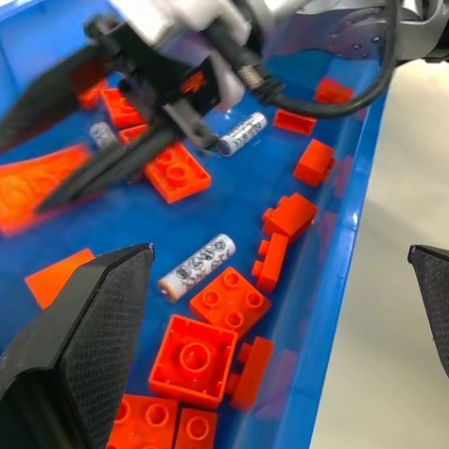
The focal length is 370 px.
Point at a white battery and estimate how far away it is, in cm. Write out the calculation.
Pixel: (180, 281)
Edges: (162, 294), (233, 241)
Apparent size = √((233 - 162)² + (294 - 241)²) = 89 px
Actual size ≈ 4.6 cm
Distance = focal length × actual size / apparent size = 370 × 4.6 / 89 = 19.1 cm
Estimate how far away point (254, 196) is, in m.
0.239
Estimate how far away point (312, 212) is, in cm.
22.6
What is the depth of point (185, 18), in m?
0.119
